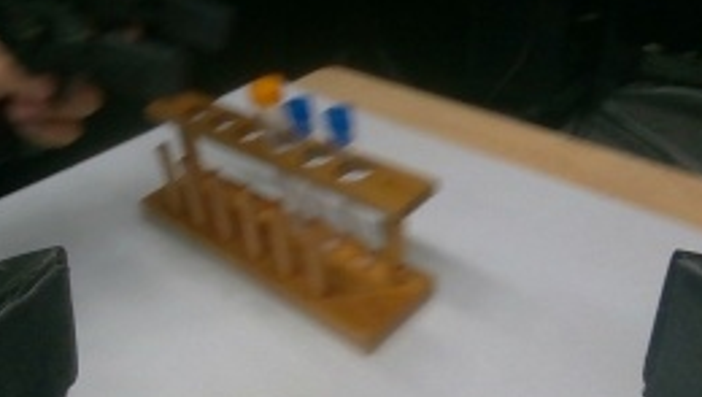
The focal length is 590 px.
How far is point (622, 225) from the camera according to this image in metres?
0.421

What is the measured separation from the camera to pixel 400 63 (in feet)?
5.461

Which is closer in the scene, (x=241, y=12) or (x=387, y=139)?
(x=387, y=139)

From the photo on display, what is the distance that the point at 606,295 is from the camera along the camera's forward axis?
1.204 feet

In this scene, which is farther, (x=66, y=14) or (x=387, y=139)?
(x=387, y=139)

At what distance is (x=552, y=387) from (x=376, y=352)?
0.095 meters

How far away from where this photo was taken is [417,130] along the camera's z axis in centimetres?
55.6

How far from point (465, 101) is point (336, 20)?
0.417 m

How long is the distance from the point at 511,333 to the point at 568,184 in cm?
16.6

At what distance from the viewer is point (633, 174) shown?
0.506 metres

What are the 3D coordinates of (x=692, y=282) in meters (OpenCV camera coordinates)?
(0.045, 0.011, 0.080)

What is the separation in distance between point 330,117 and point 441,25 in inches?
52.40

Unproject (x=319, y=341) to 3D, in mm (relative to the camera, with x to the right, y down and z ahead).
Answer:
(-19, 86, 348)

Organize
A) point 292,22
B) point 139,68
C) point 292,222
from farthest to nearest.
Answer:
point 292,22, point 292,222, point 139,68

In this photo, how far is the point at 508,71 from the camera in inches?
62.28

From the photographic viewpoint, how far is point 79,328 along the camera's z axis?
0.370m

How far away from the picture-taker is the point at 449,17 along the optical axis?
5.106 ft

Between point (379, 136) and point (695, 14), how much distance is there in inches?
73.03

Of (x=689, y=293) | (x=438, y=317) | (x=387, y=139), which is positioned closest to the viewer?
(x=689, y=293)

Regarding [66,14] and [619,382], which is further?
[619,382]

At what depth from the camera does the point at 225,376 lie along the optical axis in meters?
0.329

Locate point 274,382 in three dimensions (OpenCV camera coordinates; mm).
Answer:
(-44, 104, 325)

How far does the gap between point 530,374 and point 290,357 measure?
0.134 m
